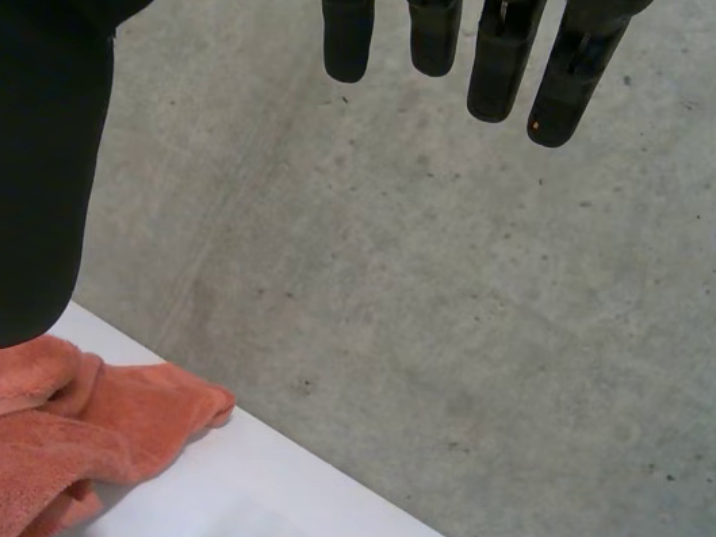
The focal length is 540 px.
Need depth of pixel [644, 180] from the camera. Give it in inches.
25 in

What is the depth value of pixel [474, 503] in inches?
27 in

Estimate the true distance between pixel [344, 96] and pixel [171, 150]. Give it in inches.
10 in

